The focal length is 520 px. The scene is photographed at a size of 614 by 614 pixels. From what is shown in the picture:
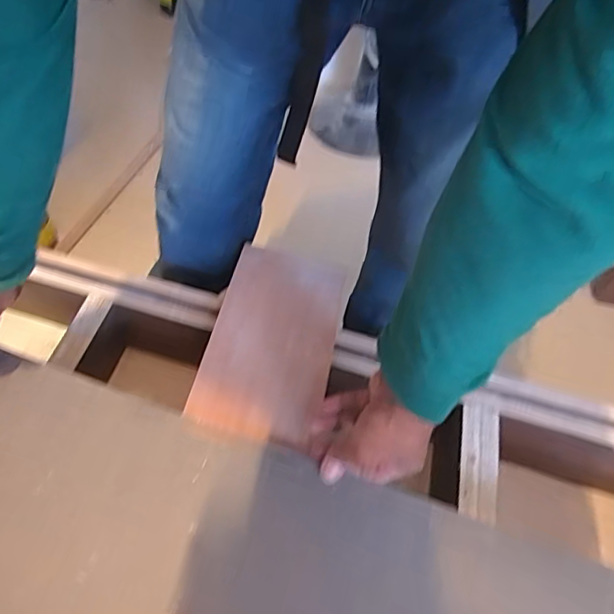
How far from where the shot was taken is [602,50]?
22.6 cm

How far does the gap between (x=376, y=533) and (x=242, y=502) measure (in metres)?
0.129

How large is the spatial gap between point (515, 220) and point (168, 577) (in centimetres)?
41.9

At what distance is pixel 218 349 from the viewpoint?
0.632m

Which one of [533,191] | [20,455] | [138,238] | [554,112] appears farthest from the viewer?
[138,238]

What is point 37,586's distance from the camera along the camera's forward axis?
18.25 inches

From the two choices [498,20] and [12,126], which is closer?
[12,126]

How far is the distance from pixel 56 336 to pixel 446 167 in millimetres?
631

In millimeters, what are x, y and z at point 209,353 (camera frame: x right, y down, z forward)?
(-122, 54, 626)

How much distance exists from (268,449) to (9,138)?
0.387 m

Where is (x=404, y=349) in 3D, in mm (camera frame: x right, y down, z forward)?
(72, 31, 441)

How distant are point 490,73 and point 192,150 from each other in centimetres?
29.8

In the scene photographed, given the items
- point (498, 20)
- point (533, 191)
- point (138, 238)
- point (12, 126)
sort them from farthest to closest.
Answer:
point (138, 238), point (498, 20), point (12, 126), point (533, 191)

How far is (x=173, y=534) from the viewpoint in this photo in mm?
505

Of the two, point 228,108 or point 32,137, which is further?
point 228,108

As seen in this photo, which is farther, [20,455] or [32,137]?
[20,455]

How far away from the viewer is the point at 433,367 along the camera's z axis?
0.410 meters

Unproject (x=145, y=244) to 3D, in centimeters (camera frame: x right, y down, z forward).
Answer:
(-41.1, -15.9, 126.5)

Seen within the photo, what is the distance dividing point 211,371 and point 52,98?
1.176 ft

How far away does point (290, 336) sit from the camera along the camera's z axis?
662mm

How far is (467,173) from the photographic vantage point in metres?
0.332

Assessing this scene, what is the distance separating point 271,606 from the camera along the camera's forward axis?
0.498 m

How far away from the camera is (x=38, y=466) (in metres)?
0.512
